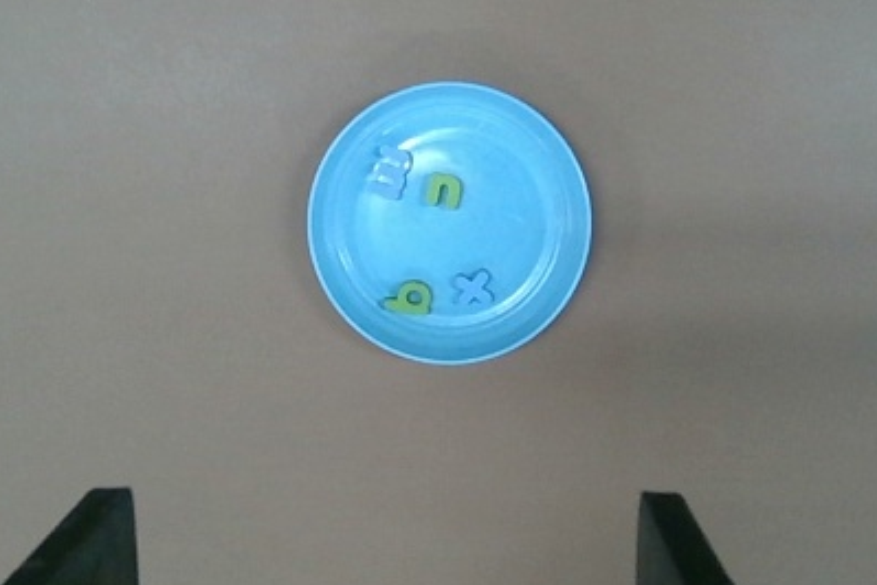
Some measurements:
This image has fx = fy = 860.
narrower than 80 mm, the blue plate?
No.
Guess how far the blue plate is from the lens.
Approx. 618 mm.
